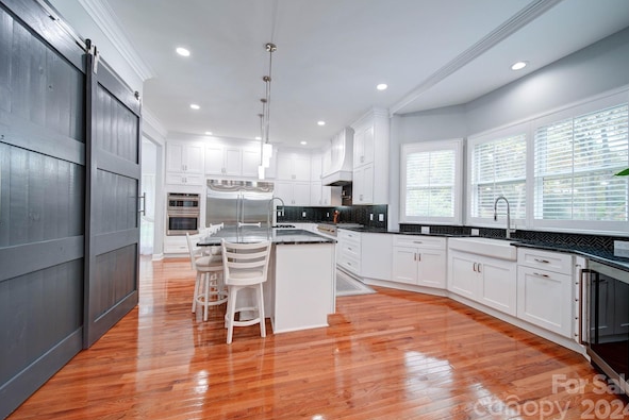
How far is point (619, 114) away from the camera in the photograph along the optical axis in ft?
6.98

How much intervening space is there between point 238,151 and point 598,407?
21.2 ft

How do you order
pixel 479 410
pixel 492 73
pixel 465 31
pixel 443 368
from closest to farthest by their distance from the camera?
pixel 479 410 < pixel 443 368 < pixel 465 31 < pixel 492 73

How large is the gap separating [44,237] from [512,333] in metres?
3.85

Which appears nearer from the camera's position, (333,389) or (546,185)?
(333,389)

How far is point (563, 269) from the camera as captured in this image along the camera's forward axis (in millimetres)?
2138

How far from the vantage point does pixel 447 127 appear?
3881 mm

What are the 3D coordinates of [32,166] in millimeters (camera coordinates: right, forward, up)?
(-1697, 1608, 264)

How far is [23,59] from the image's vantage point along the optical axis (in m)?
1.53

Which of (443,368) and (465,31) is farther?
(465,31)

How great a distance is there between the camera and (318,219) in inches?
291

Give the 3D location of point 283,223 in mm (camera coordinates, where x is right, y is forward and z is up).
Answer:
(-762, 6558, -347)

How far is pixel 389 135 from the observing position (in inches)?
167

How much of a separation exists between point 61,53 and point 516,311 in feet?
14.2

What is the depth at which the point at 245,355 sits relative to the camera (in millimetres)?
2031

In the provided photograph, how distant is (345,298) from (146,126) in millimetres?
4558

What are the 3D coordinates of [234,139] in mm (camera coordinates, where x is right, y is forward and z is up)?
(-1894, 6238, 1686)

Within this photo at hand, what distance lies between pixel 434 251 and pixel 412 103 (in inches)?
85.0

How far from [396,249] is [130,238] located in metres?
3.34

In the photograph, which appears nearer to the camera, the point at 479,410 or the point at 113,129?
the point at 479,410

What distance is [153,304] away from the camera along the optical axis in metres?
3.12

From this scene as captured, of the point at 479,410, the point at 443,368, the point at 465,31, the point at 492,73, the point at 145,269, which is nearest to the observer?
the point at 479,410

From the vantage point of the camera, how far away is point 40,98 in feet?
5.46
